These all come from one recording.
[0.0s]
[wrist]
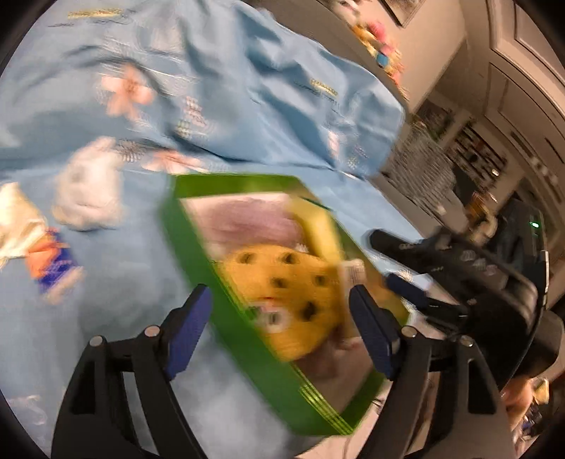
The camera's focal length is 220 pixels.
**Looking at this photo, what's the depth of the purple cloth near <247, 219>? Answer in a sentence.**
The depth is 20.5 cm.

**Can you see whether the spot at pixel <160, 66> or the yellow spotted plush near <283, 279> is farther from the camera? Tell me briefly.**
The spot at pixel <160, 66>, I'd say.

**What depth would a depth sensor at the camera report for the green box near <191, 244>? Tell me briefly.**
18.2 cm.

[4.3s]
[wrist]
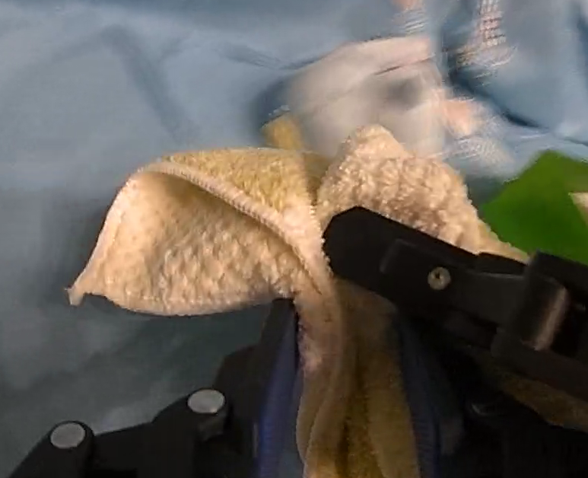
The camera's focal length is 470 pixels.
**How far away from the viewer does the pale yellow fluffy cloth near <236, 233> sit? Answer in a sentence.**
I'd estimate 11.9 cm.

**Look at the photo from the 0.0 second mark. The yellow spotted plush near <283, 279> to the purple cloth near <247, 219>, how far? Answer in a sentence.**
It comes to 6.6 cm.

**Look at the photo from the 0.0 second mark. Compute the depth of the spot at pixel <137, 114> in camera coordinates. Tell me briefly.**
Roughly 24.2 cm from the viewpoint.

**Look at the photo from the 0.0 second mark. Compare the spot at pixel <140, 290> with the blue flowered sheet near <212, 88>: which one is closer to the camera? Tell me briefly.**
Closer: the spot at pixel <140, 290>

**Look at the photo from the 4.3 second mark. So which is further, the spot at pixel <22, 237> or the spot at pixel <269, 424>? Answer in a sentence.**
It's the spot at pixel <22, 237>.

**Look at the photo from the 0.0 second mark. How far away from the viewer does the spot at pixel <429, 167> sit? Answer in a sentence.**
The depth is 107.5 cm.

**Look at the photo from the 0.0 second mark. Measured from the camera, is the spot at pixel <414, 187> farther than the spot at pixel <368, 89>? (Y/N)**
Y

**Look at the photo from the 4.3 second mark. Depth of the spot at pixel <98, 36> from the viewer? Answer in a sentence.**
That's 30.4 cm.

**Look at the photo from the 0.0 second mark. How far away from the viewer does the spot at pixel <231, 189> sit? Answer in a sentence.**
It's roughly 27.3 cm from the lens.

